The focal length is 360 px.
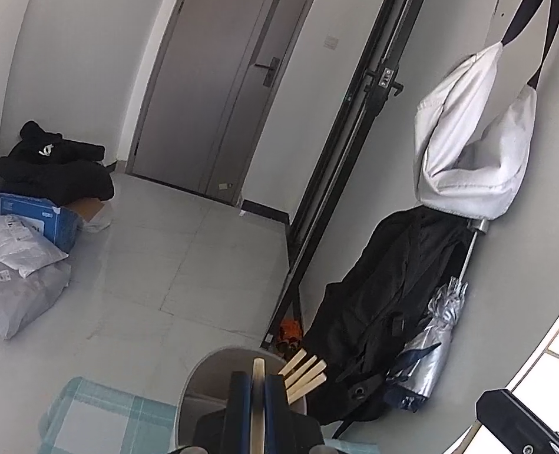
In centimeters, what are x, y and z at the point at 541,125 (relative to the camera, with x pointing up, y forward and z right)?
(18.7, 46.3, 42.1)

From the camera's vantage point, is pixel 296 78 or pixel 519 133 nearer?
pixel 519 133

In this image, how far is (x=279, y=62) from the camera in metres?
2.257

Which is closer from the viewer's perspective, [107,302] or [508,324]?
[508,324]

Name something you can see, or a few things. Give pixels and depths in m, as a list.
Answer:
- folded silver umbrella (432, 354): 0.506 m
- grey door (231, 72): 2.274 m
- teal-and-white checked cloth (102, 425): 0.335 m
- floor (161, 272): 1.462 m
- black jacket (396, 301): 0.537 m
- grey utensil holder (205, 384): 0.281 m

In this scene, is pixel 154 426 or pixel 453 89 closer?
pixel 154 426

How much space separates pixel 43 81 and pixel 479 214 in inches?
58.88

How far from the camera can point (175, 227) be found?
1941 mm

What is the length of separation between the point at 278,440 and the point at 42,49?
1.502 meters

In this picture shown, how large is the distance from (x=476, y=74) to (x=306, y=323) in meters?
1.080

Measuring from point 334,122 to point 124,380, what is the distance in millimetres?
1841

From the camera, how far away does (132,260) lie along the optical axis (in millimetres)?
1467

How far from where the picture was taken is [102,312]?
3.608ft

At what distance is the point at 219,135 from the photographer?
7.964 feet

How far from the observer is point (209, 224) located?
2.146m

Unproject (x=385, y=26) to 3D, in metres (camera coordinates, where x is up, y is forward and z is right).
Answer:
(1.203, 1.852, 0.625)

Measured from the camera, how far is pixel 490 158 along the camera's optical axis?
1.560 ft

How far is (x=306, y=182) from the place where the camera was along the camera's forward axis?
2.544 metres
